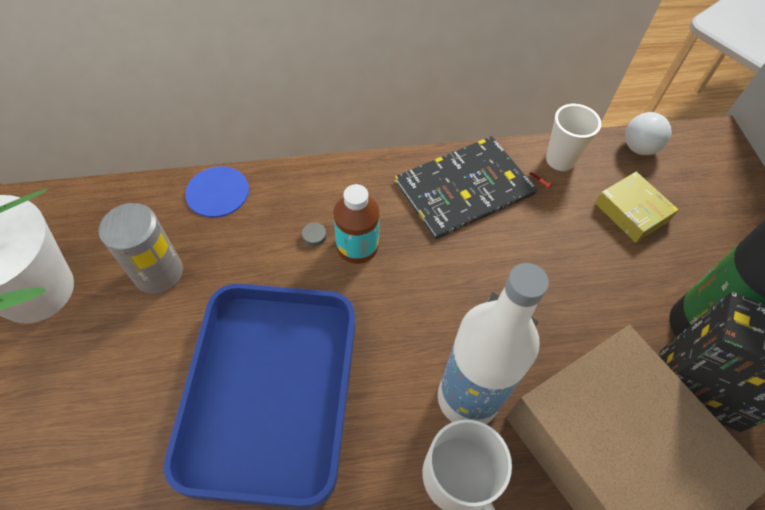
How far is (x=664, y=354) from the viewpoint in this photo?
2.305ft

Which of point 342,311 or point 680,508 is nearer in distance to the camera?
point 680,508

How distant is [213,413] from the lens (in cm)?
66.7

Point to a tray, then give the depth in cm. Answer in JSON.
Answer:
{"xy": [264, 398], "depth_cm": 67.8}

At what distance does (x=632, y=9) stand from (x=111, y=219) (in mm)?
1061

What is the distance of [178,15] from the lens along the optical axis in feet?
3.307

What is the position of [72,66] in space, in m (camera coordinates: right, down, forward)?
(-0.591, -0.359, 1.066)

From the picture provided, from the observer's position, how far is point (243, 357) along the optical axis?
70.4 cm

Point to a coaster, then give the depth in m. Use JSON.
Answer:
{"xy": [217, 192], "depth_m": 0.835}

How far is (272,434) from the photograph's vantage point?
0.656 metres

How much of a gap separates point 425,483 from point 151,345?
1.247ft

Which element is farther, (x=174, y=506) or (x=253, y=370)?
(x=253, y=370)

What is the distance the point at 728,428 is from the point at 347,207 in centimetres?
53.4

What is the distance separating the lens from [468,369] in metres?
0.529

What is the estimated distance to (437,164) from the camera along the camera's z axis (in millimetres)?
863

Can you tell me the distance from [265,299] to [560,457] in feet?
1.330

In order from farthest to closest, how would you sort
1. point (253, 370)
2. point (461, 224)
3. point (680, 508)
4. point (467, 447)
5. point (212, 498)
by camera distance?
point (461, 224), point (253, 370), point (467, 447), point (212, 498), point (680, 508)

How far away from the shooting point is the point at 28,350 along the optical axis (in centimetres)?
70.6

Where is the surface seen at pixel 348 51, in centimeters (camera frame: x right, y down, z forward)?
(-6.8, -41.0, 112.7)
